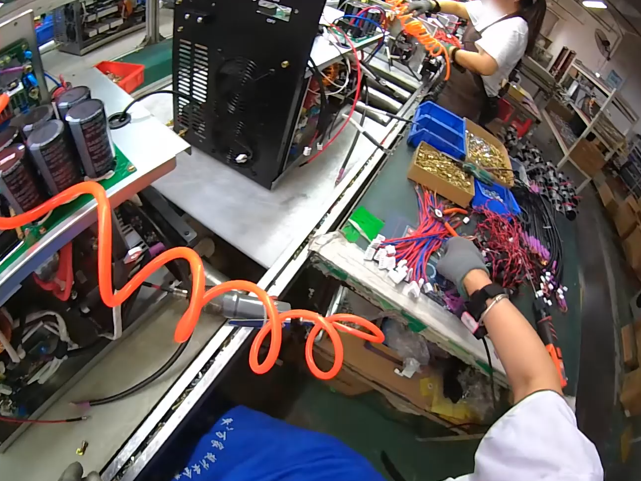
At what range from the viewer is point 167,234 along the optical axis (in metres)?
0.402

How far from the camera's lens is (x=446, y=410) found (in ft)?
2.622

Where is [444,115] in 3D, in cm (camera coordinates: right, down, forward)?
(41.5, -40.7, 89.0)

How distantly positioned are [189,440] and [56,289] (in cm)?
34.6

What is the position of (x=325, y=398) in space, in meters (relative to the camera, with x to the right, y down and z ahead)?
(0.027, 0.584, 1.024)

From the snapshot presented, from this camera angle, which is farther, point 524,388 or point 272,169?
point 272,169

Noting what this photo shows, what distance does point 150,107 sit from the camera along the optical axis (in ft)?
2.096

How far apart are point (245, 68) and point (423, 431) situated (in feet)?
4.291

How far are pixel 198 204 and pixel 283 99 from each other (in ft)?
0.826

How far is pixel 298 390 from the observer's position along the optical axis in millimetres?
1008

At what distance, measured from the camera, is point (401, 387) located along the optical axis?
2.666 feet

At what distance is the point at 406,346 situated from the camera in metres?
0.775

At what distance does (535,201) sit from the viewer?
2.793 feet

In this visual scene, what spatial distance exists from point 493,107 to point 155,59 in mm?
1389

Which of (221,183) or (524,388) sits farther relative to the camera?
(221,183)

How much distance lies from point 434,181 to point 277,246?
413 mm

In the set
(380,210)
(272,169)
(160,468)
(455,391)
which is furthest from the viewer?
(455,391)

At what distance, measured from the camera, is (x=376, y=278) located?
0.521 meters

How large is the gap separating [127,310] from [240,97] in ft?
1.236

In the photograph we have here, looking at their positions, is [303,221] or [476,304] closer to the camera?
[476,304]

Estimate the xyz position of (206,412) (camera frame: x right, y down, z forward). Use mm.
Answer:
(-193, 299, 442)

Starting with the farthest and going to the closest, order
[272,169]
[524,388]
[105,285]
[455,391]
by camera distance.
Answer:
[455,391] > [272,169] > [524,388] > [105,285]

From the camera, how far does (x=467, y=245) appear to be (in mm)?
484
